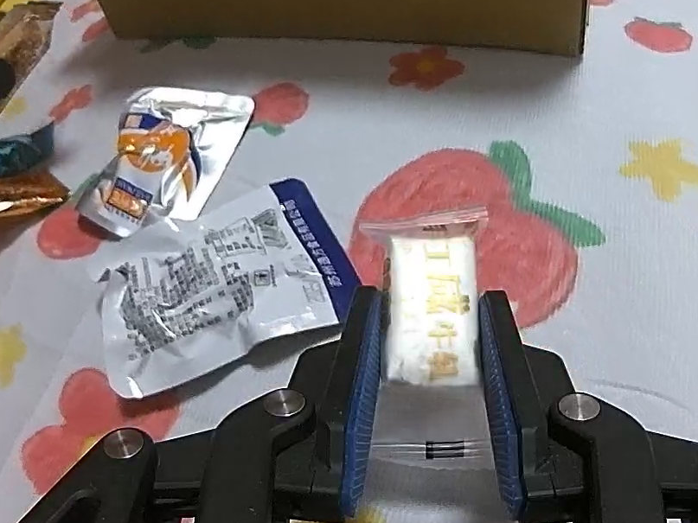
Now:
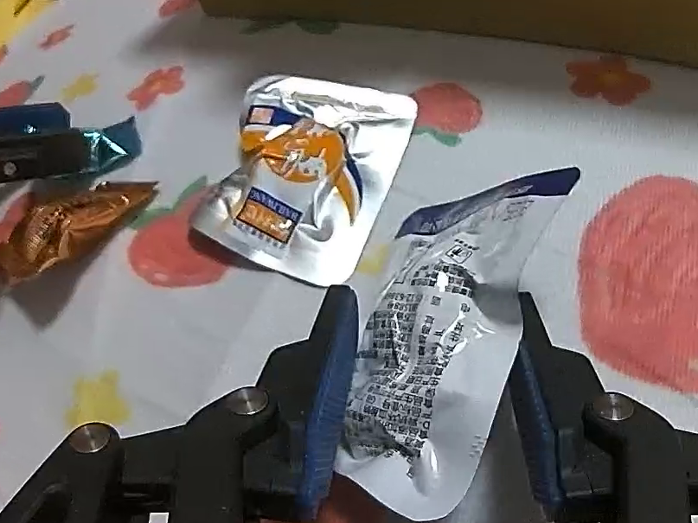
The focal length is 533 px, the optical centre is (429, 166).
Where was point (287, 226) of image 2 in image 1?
[141, 206]
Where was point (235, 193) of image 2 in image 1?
[107, 182]
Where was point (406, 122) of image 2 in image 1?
[242, 118]
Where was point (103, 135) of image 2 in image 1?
[26, 139]
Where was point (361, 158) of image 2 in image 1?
[204, 150]
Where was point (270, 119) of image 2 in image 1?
[139, 123]
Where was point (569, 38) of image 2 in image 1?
[396, 34]
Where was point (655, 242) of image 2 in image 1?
[426, 206]
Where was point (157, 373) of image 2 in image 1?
[47, 323]
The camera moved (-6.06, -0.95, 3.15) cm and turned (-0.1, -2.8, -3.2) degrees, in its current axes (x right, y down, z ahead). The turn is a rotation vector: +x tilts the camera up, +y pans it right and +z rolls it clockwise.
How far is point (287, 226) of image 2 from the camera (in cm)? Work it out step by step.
Same point in image 1: (141, 206)
Lens distortion: too large to triangulate
Depth ≈ 16.2 cm
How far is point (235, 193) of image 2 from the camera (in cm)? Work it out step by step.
Same point in image 1: (107, 182)
Lens distortion: too large to triangulate
Depth ≈ 16.5 cm
